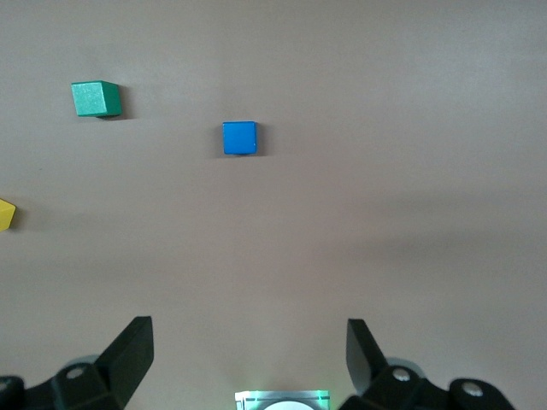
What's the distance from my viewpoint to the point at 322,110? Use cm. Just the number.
54.2

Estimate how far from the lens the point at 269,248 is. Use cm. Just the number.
59.7

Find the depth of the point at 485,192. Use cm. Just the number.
56.8

